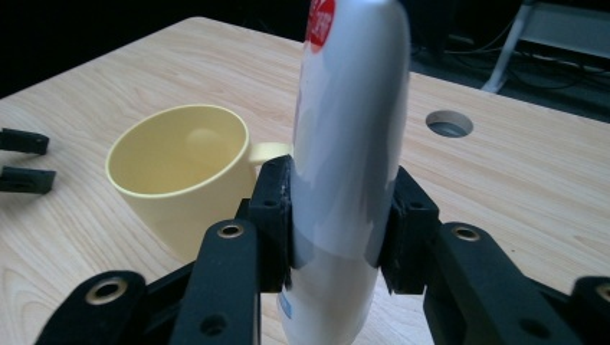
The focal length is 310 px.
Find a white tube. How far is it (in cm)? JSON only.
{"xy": [354, 68], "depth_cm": 5.8}
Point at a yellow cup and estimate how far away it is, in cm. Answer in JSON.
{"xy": [183, 161], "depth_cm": 24.1}
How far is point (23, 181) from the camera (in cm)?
28.4
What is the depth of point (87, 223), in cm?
28.2
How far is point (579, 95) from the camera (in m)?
1.461
